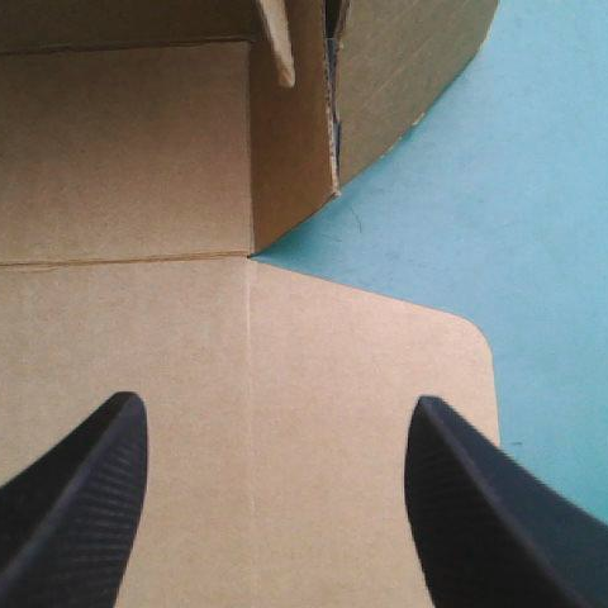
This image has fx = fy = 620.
the box at (84, 165) offset from fingertips along pointing direction (m): 0.171
left/right shift for the box at (84, 165) (m): left by 0.083
Camera frame vertical offset sign from the gripper's centerline for the box at (84, 165): up
